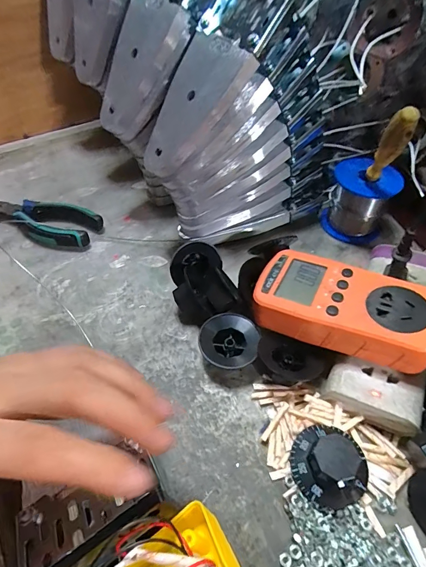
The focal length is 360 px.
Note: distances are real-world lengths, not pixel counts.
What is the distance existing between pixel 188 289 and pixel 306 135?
187mm

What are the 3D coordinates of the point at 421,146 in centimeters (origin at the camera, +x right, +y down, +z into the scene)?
(22.4, -14.7, 38.4)

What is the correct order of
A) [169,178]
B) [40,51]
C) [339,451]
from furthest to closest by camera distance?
[40,51] → [169,178] → [339,451]

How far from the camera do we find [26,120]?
511 millimetres

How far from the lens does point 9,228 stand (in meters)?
0.387

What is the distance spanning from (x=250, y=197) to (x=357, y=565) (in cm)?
29.3

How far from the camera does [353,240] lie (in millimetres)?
388

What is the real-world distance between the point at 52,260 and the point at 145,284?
102 mm

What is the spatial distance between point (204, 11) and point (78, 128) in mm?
309

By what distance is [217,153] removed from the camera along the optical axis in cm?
30.5

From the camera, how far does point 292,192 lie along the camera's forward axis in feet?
1.247

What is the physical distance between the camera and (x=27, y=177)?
0.451 m

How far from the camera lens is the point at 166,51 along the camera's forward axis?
0.310 meters

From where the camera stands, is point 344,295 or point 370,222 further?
point 370,222

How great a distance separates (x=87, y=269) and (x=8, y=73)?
0.998 ft

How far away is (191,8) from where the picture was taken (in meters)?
0.298

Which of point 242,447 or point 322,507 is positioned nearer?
point 322,507

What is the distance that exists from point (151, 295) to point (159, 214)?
119mm

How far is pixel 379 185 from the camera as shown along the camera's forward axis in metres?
0.354

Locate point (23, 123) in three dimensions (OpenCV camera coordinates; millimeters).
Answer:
(-271, -229, 512)

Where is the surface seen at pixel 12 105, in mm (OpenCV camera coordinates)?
(-272, -241, 485)

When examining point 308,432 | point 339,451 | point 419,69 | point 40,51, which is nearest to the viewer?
point 339,451

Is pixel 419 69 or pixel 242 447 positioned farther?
pixel 419 69
